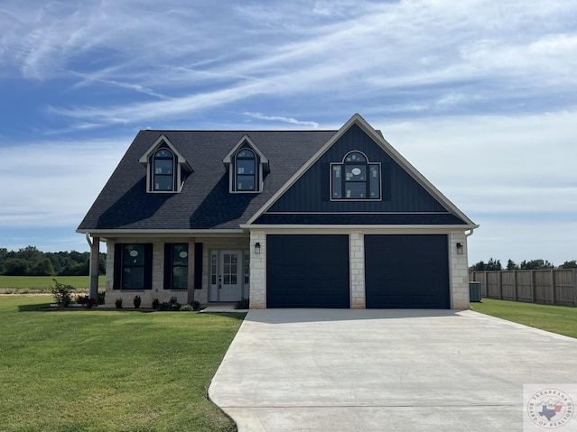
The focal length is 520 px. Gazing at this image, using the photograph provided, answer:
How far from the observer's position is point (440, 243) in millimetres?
17473

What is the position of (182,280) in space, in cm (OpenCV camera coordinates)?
(-409, 252, 2009)

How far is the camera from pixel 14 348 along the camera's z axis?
9754mm

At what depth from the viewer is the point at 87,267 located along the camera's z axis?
185 feet

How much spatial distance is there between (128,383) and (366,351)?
4566 mm

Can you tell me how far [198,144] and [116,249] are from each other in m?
6.27

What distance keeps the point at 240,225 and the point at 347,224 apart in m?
3.55

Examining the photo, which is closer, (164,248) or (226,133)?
(164,248)

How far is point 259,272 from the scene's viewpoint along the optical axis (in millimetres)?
17218

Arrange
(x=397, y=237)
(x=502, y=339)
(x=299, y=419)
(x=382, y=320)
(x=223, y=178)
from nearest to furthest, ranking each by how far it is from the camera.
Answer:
1. (x=299, y=419)
2. (x=502, y=339)
3. (x=382, y=320)
4. (x=397, y=237)
5. (x=223, y=178)

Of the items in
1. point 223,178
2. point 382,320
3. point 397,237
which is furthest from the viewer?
point 223,178

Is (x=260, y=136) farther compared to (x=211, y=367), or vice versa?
(x=260, y=136)

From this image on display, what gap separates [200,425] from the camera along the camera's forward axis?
5.41 m

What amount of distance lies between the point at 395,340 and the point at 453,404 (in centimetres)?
484

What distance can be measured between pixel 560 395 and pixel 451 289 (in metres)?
10.6

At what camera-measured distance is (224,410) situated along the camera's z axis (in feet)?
19.4

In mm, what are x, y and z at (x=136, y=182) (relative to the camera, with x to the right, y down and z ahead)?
(-6196, -1366, 21182)

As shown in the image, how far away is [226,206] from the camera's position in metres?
19.9

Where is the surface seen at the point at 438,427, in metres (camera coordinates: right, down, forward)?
(1.57, 2.22, 5.44)

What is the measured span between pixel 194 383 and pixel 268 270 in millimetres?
10323

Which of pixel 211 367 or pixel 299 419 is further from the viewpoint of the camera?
pixel 211 367

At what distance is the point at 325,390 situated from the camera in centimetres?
692

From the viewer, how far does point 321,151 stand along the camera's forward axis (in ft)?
58.5
